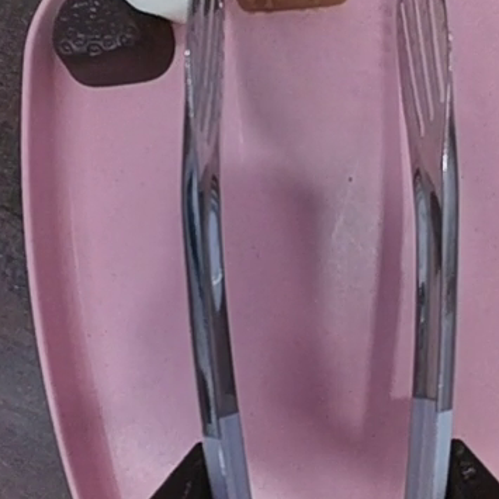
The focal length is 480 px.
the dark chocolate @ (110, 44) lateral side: Left
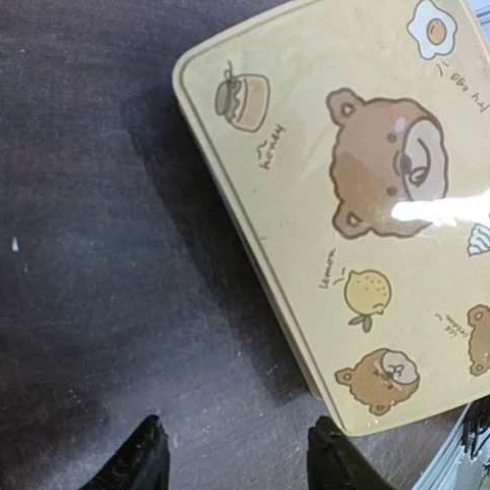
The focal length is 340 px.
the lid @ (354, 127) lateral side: Right
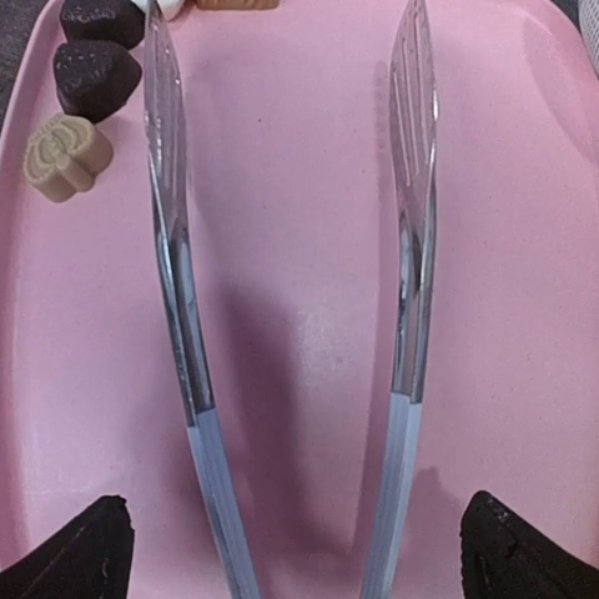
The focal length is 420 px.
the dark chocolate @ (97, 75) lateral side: Left
